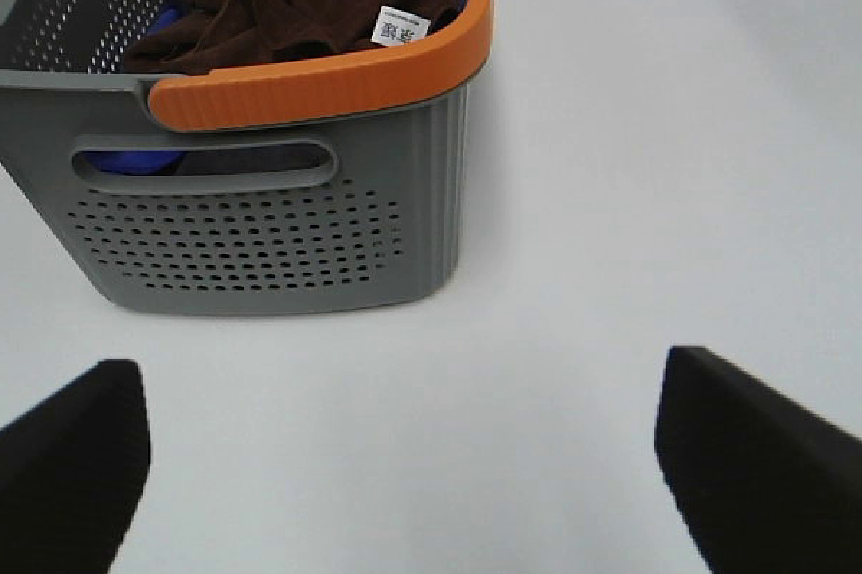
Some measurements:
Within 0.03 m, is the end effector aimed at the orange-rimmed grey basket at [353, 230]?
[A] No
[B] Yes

[A] No

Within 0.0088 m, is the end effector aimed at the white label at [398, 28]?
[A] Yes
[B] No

[B] No

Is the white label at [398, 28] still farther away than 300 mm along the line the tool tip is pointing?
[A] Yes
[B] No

[A] Yes

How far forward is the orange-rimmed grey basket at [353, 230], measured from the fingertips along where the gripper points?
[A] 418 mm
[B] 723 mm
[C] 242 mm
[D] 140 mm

[C] 242 mm

